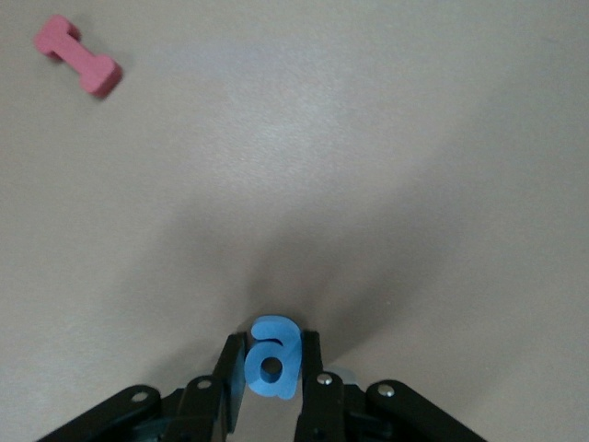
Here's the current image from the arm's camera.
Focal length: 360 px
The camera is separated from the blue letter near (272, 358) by 0.16 m.
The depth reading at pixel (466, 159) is 0.16 m.
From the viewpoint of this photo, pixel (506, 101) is 0.15 m away.
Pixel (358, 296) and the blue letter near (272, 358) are 0.05 m apart.
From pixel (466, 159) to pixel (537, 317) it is 0.08 m.
